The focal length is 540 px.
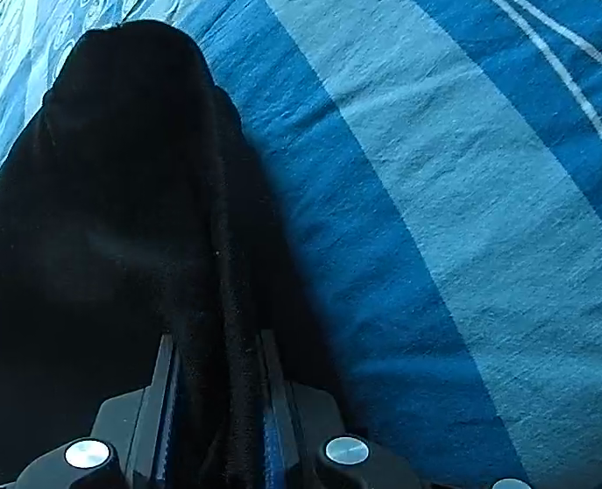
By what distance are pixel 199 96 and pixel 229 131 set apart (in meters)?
0.02

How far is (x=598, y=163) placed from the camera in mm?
105

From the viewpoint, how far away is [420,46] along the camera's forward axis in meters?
0.15

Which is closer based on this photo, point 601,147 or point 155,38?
point 601,147

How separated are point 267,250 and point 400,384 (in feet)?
0.17

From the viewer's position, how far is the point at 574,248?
105 mm

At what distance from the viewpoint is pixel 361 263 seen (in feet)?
0.47

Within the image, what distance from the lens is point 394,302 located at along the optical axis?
13.3 cm

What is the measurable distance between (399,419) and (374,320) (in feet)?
0.09

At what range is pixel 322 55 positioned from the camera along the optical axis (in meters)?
0.17

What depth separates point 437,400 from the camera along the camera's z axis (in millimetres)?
118

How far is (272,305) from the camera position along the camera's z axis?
5.45 inches

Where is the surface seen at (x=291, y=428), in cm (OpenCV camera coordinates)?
(-0.1, 3.0, 8.5)

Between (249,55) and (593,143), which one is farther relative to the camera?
(249,55)

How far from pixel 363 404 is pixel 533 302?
1.91 inches

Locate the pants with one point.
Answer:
(118,225)

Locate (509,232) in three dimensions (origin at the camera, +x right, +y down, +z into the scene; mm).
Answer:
(48, -2, 117)

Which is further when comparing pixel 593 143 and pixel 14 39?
pixel 14 39
